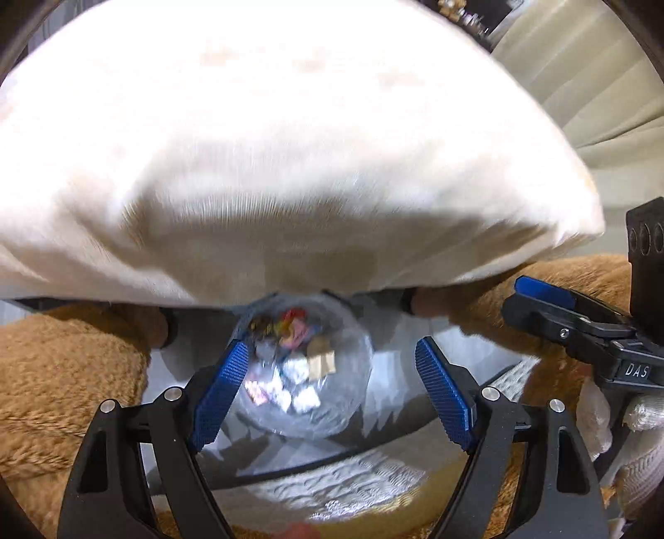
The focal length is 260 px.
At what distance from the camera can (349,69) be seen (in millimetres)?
112

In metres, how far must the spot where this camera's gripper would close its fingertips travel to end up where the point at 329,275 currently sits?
0.07

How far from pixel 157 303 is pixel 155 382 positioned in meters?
0.39

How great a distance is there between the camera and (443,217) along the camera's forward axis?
5.56 inches

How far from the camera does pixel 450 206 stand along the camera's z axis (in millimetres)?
137

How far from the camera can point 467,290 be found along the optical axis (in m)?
0.39

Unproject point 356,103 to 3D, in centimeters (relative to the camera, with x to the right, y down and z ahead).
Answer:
(1.2, -9.0, 11.0)

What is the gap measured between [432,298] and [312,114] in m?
0.46

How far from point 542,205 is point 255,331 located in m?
0.51

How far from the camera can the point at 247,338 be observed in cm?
48.2

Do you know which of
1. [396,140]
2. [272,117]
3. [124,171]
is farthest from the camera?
[396,140]

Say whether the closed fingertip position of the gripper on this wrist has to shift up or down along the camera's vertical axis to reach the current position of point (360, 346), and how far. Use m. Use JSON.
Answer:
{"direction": "down", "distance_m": 0.087}

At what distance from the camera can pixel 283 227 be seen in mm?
117

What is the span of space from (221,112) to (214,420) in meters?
0.12

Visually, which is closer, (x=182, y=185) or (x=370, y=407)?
(x=182, y=185)

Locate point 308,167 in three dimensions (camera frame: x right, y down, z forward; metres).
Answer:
(-0.010, -0.046, 0.101)

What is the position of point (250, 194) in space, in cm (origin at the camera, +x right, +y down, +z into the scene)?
(-3.4, -3.3, 9.6)

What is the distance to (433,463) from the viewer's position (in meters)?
0.30

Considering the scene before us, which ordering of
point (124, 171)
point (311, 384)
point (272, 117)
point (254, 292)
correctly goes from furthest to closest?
point (311, 384), point (254, 292), point (272, 117), point (124, 171)

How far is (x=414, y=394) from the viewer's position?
1.880 feet

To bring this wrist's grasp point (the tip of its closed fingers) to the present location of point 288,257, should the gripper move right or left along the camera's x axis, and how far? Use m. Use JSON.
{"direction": "left", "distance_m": 0.026}

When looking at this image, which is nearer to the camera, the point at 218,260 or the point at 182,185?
the point at 182,185

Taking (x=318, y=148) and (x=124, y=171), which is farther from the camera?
(x=318, y=148)

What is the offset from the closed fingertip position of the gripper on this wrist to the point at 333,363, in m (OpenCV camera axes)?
(0.001, 0.142, 0.374)

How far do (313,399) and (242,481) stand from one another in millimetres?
253

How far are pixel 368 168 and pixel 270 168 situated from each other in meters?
0.04

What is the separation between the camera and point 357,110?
11.0 cm
